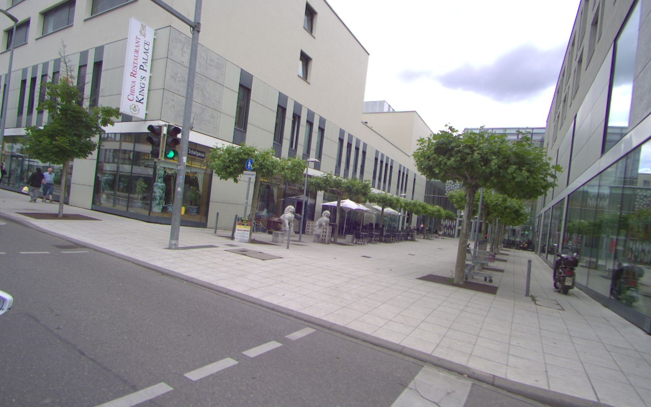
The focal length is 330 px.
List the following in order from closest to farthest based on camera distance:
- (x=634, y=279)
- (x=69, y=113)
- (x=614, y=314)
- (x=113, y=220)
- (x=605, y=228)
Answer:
(x=614, y=314) < (x=634, y=279) < (x=69, y=113) < (x=113, y=220) < (x=605, y=228)

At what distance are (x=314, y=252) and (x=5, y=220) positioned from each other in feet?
32.7

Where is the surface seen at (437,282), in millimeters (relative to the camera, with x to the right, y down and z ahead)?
(2996, 1820, 9073)

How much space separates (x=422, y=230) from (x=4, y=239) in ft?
146

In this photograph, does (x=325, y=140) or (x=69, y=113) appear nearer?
(x=69, y=113)

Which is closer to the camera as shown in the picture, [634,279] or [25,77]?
[634,279]

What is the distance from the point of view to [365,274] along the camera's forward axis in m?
8.50

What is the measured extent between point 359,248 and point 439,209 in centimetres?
2250

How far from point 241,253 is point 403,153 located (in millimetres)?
35204

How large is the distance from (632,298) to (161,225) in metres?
15.8

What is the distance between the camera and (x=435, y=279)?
31.2 feet

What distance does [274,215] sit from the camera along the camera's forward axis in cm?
2083

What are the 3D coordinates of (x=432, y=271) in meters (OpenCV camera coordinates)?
(3.67, 1.98, 11.65)

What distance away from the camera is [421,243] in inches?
1192

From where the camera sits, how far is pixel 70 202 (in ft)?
56.2

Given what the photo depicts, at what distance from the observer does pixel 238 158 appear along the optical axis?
1205 centimetres

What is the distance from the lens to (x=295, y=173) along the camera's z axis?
1317cm

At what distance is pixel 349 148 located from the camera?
28960mm

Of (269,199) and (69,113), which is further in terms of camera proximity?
(269,199)

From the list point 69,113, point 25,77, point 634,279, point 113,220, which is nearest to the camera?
point 634,279

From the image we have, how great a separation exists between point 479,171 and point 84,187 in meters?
17.6

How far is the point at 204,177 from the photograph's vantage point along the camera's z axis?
53.6 ft

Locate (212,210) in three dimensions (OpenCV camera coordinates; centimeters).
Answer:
(-558, -9, 1632)
